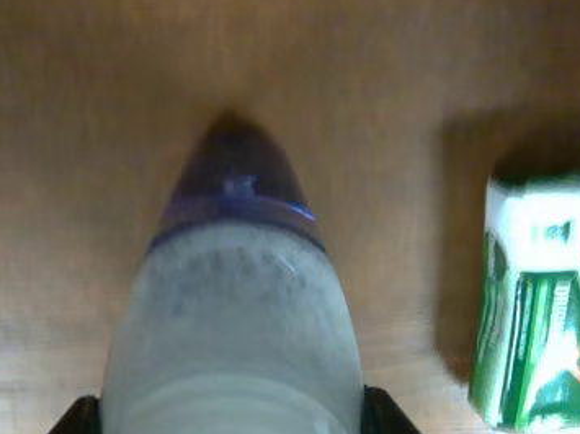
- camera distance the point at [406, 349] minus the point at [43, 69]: 4 centimeters
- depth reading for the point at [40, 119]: 17 centimeters
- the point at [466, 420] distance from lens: 22 centimeters
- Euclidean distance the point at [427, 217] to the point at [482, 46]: 6 centimeters
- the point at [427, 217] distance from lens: 19 centimeters
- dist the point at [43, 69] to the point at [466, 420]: 21 centimeters
